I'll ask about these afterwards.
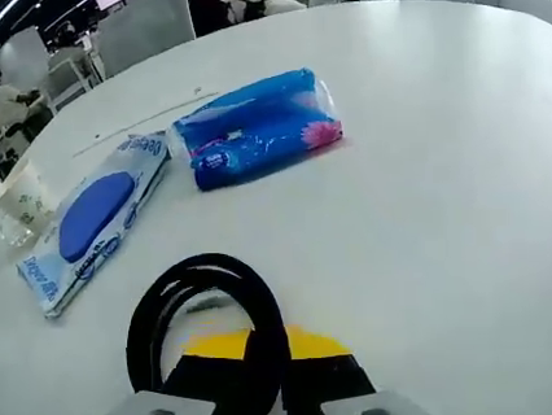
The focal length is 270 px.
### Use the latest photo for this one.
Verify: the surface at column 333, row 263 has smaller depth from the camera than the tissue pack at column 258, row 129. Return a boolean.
true

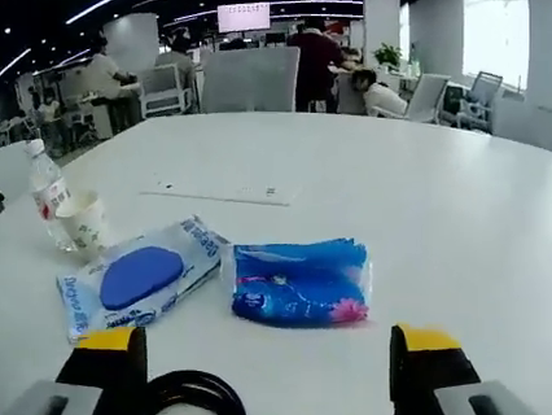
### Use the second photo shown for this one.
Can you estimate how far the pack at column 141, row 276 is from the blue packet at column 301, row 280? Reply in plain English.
Best guess: 18.7 cm.

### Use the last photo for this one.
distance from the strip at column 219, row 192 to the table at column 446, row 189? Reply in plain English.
Approximately 44.0 cm.

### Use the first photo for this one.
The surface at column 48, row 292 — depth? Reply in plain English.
18.7 cm from the camera.

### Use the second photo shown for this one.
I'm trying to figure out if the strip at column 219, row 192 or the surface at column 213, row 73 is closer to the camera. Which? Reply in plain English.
The strip at column 219, row 192, by the look of it.

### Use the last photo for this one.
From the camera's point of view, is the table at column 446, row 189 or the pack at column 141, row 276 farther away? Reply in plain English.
I think the table.

